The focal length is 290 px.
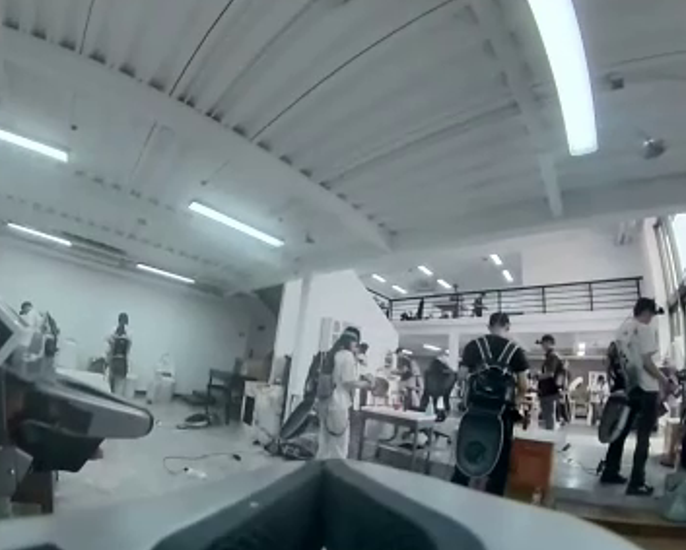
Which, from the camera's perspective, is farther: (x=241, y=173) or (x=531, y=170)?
(x=241, y=173)

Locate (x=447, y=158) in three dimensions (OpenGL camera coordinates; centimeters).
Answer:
(87.9, 98.9, -235.2)

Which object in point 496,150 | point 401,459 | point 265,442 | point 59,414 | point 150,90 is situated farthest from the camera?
point 265,442

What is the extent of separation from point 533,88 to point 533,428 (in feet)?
8.381

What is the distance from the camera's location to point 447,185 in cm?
269.0

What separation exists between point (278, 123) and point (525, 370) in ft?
8.667

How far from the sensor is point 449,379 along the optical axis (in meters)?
3.621

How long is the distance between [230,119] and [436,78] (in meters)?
1.527

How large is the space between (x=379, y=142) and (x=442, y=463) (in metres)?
3.061

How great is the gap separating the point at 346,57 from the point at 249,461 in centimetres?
371.1

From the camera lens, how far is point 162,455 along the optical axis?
2.340 meters

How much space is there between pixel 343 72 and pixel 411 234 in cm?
219.3

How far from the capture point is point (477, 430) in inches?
70.70

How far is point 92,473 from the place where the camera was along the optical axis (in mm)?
1544

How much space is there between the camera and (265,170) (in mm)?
2463

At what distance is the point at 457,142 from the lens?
2158 mm

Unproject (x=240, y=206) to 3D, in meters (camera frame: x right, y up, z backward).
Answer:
(-1.242, 0.850, -3.419)

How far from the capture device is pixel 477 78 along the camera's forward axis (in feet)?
5.253

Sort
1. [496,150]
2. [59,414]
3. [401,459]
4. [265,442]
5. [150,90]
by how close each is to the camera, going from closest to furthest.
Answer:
[59,414]
[150,90]
[496,150]
[401,459]
[265,442]

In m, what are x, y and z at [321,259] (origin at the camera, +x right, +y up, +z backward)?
(-0.328, 0.246, -4.516)

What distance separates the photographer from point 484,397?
1865mm

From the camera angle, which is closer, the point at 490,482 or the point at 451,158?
the point at 490,482
